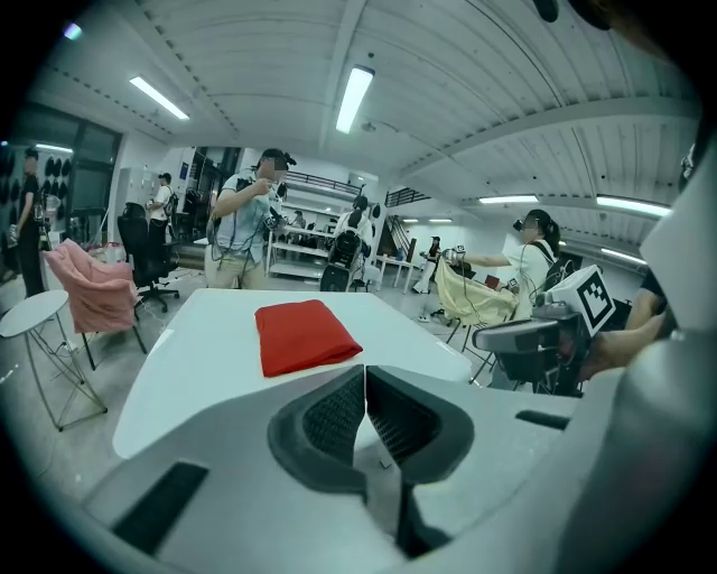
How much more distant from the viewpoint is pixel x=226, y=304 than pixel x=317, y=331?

Something like 3.7 inches.

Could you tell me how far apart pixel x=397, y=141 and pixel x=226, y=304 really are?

~133.2 inches

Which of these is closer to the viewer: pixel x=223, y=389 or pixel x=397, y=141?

It looks like pixel x=223, y=389 is nearer.

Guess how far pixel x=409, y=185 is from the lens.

Pixel x=409, y=185 sits about 146.7 inches away.

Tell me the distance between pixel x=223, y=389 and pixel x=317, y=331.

My estimate is 8.8 inches.

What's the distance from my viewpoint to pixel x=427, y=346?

I'd estimate 19.8 inches.

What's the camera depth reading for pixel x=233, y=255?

Close to 39.0 inches.

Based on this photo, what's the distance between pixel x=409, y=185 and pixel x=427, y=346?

About 167.4 inches apart.

